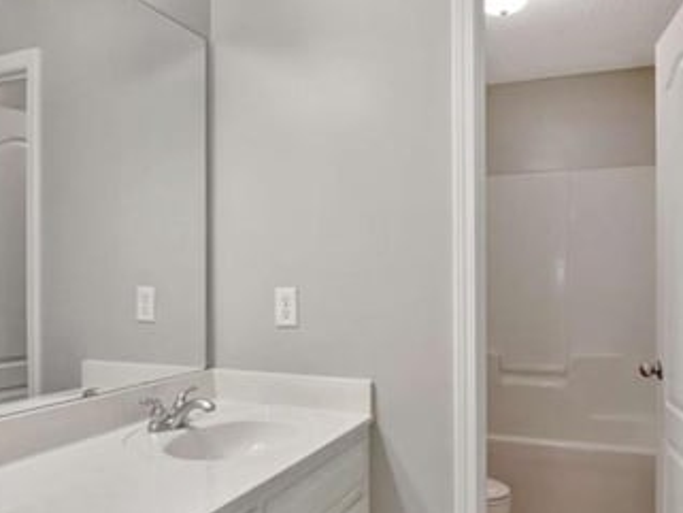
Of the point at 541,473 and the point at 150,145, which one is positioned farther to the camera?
the point at 541,473

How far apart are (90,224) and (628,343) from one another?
3.02 meters

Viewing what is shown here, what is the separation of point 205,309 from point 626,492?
236 cm

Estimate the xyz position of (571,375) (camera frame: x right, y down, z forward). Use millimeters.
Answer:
(1259, 661, 3721)

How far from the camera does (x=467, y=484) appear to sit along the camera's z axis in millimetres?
1803

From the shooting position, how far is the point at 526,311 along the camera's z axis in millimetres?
3855

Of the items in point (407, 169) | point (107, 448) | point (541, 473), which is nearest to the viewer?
point (107, 448)

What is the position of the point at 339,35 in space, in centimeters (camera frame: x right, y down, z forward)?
(-1, -66, 197)

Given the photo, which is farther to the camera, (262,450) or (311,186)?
(311,186)

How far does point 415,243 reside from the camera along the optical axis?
188 cm

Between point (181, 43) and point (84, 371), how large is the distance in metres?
1.05

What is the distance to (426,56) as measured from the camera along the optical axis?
6.14ft

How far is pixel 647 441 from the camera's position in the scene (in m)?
3.52

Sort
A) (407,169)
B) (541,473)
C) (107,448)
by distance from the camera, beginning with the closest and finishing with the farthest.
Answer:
(107,448) < (407,169) < (541,473)

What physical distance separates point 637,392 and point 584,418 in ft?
1.00

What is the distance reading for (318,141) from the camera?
199cm

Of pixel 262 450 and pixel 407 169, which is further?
pixel 407 169

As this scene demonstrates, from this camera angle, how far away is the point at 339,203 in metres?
1.96

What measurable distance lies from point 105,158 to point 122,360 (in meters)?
0.57

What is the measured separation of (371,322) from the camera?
1.93m

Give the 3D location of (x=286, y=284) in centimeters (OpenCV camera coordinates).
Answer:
(-18, 9, 202)

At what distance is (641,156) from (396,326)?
244 centimetres

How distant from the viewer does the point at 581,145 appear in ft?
12.5
